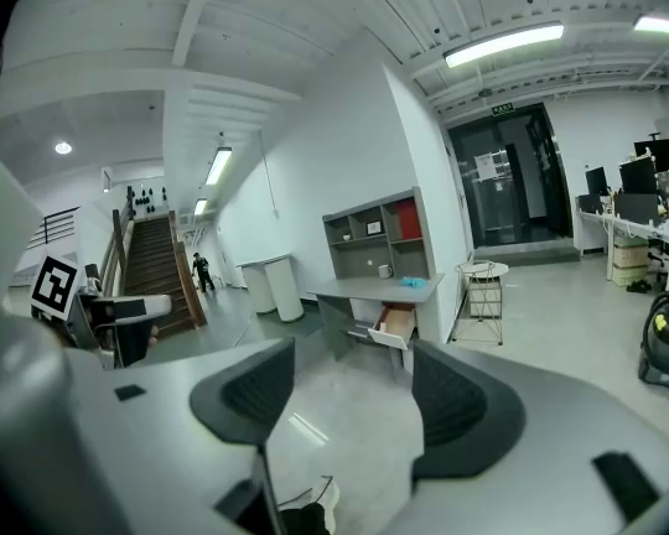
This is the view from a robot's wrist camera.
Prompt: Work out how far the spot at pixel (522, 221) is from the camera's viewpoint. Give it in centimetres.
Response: Looks like 236.8 cm.

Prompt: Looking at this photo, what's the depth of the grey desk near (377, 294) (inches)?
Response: 45.2 in.

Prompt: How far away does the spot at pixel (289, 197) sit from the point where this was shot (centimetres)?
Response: About 221.1 cm.

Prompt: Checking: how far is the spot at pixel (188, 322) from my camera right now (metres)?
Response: Roughly 2.569 m.

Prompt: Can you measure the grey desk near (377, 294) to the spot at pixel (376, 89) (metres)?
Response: I get 1.558 m.

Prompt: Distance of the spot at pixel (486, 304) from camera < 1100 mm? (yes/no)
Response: no

